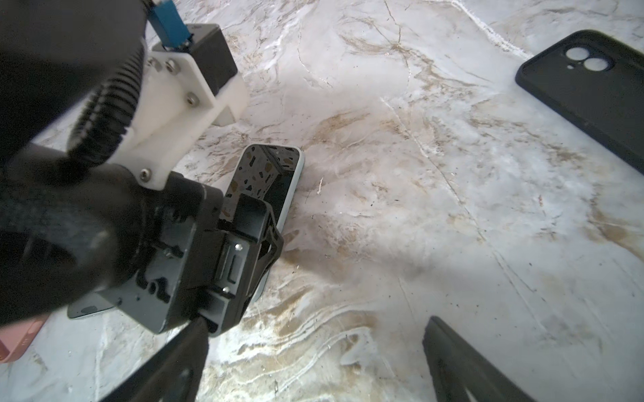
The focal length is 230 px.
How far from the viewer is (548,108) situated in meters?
0.206

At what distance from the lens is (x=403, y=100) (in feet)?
0.809

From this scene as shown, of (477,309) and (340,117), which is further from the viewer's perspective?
(340,117)

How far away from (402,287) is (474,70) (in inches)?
8.79

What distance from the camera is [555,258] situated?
6.38 inches

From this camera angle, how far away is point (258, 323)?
189 millimetres

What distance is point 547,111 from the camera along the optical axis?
205mm

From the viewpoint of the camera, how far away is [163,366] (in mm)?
67

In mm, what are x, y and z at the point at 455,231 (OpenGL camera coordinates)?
(106, -22, -183)

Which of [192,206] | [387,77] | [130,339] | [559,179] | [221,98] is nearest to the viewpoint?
[192,206]

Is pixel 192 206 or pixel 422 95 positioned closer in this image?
pixel 192 206

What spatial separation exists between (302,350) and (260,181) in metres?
0.148

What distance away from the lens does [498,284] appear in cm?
16.3

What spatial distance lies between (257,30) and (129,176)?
1.209 ft

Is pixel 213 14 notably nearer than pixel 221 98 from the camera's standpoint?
No

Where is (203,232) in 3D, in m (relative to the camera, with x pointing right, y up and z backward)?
(-0.057, -0.014, -0.107)

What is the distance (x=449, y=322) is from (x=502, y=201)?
0.327 feet

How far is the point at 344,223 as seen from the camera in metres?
0.207

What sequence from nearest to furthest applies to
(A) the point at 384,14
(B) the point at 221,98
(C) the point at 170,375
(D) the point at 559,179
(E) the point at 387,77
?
(C) the point at 170,375 → (B) the point at 221,98 → (D) the point at 559,179 → (E) the point at 387,77 → (A) the point at 384,14

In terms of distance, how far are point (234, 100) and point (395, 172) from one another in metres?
0.148

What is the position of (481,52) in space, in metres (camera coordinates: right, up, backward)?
(0.172, 0.150, -0.247)

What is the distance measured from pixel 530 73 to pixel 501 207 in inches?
5.26

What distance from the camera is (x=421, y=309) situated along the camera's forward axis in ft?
0.551
